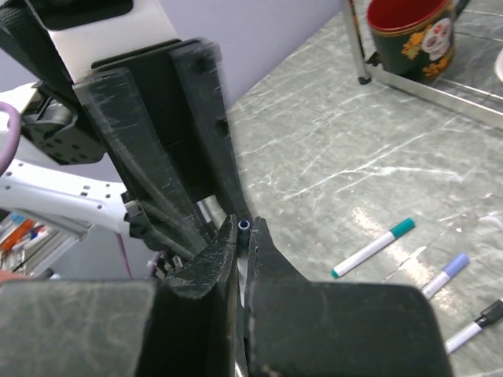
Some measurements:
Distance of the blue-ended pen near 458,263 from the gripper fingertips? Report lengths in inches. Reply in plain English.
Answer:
Distance from the claw tips to the blue-ended pen near 458,263 is estimated at 11.9 in.
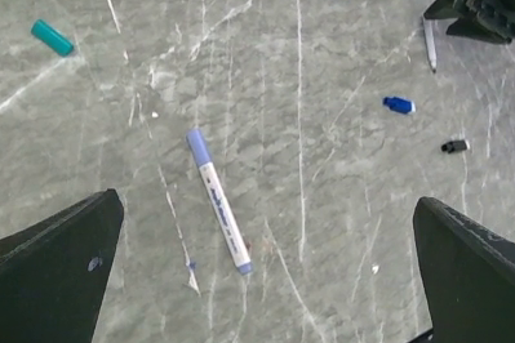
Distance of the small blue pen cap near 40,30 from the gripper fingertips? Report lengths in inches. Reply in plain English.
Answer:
Distance from the claw tips to the small blue pen cap near 40,30 is estimated at 12.2 in.
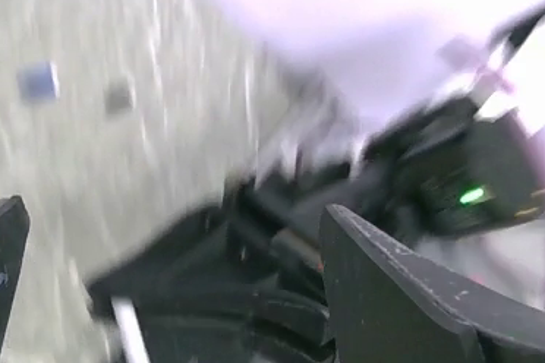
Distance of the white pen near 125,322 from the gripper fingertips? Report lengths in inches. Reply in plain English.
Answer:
Distance from the claw tips to the white pen near 125,322 is estimated at 6.4 in.
